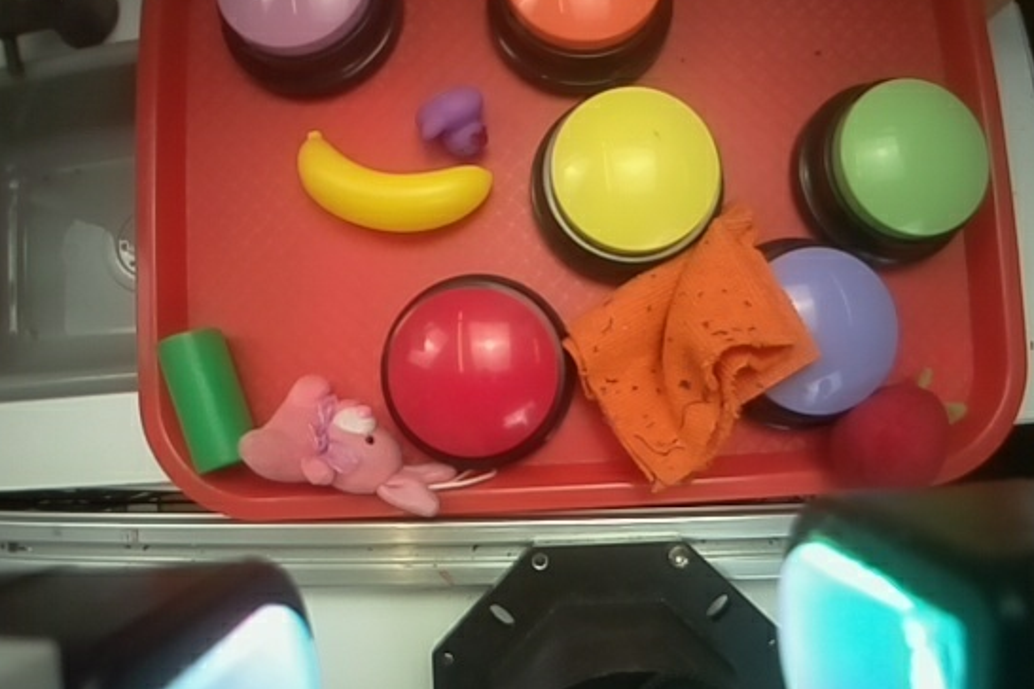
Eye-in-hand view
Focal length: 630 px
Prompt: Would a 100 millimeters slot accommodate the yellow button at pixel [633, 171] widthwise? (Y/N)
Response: Y

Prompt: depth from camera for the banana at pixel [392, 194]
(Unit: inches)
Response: 10.7 inches

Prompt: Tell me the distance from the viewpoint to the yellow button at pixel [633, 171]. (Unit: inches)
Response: 10.4 inches

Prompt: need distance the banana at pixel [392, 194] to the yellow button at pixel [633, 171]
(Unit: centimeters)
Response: 10.5 centimeters

